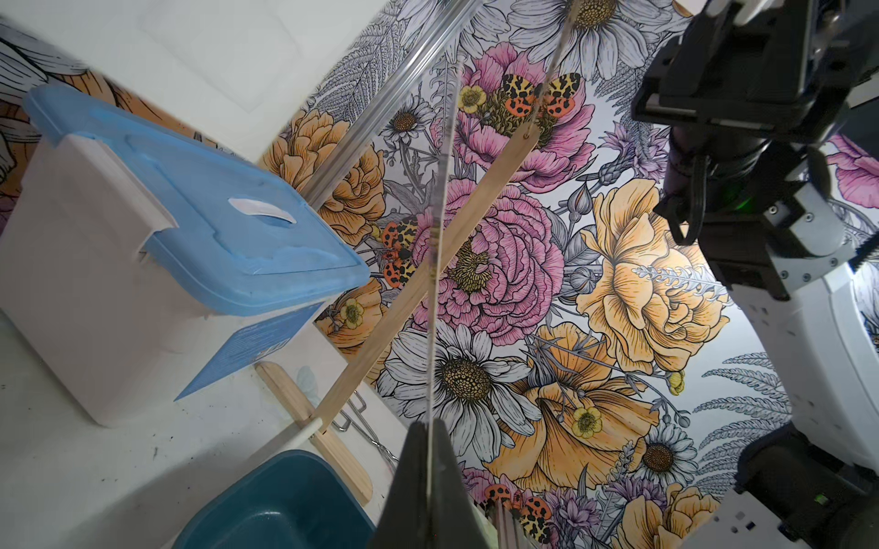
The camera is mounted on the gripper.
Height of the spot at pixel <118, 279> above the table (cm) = 12.1
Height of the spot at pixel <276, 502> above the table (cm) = 1.8
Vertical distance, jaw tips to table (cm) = 26.8
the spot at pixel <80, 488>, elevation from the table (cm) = 0.0
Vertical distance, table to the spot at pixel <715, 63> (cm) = 50.3
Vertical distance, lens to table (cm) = 31.5
